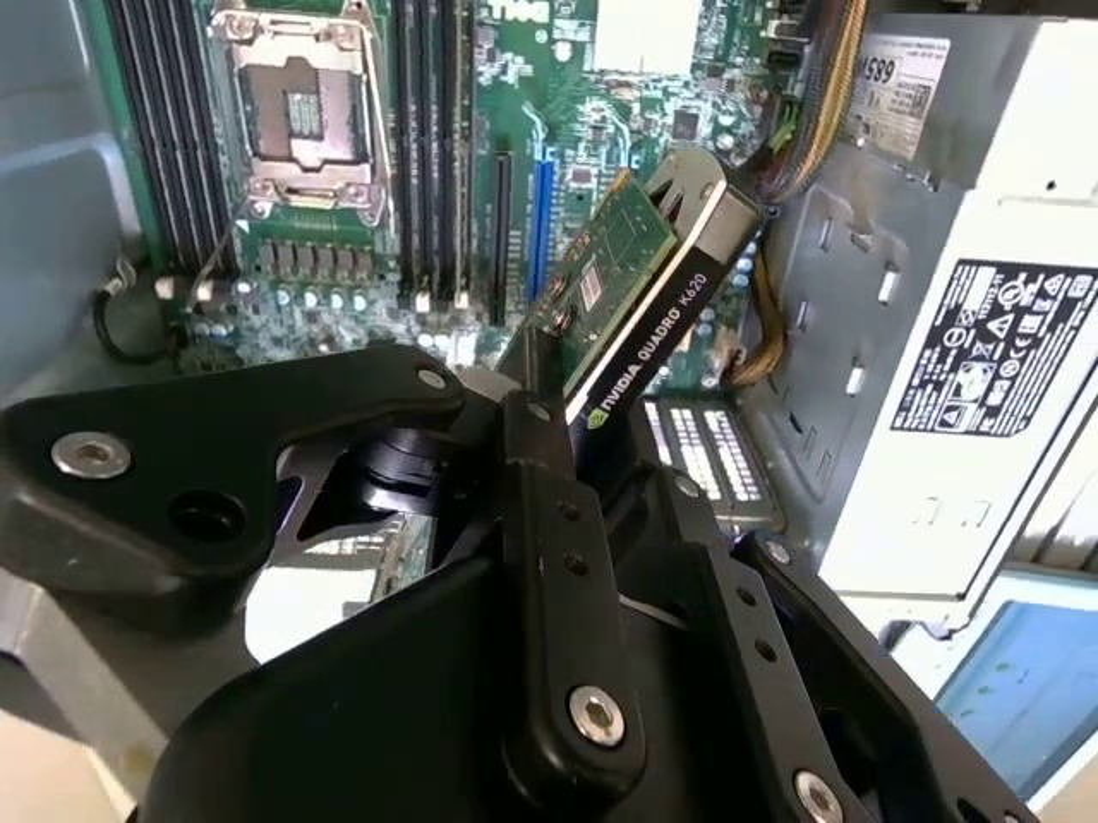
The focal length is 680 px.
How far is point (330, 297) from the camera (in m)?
0.37
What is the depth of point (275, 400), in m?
0.09
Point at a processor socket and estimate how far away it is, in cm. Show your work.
Position in the image: (299, 84)
Edge pixels: (227, 117), (381, 108)
Span in the image = √((381 - 227)² + (117 - 108)²) = 154 px
Real span ≈ 7.4 cm
Depth = focal length × real span / span in the image = 680 × 7.4 / 154 = 32.7 cm
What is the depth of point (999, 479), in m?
0.26
